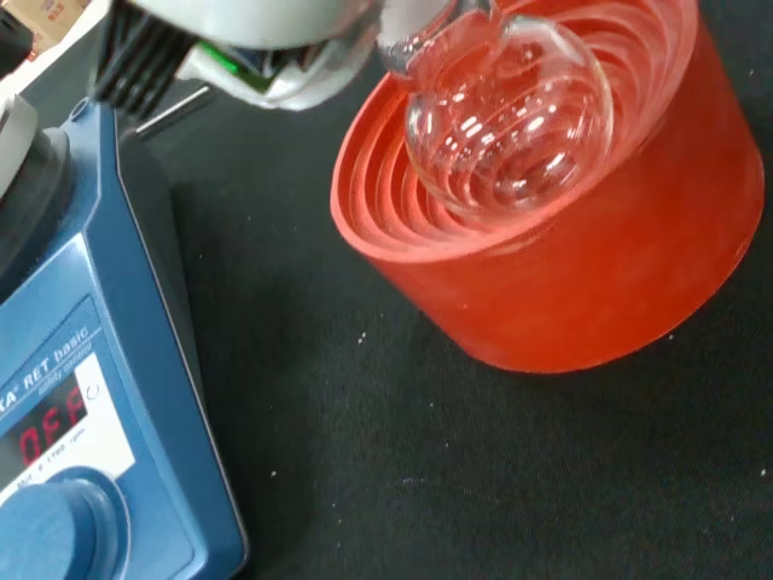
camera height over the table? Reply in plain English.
It's 14.3 cm up.

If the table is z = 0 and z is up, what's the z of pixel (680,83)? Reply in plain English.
Its height is 4.8 cm.

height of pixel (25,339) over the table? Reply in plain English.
It's 5.7 cm up.

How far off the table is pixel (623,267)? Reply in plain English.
Its height is 2.6 cm.

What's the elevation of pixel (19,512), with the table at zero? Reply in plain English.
It's 5.0 cm up.

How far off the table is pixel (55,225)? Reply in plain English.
It's 5.7 cm up.

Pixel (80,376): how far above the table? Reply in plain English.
Its height is 4.9 cm.

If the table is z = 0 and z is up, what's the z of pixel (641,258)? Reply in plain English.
It's 2.5 cm up.

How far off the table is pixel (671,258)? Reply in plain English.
It's 1.9 cm up.

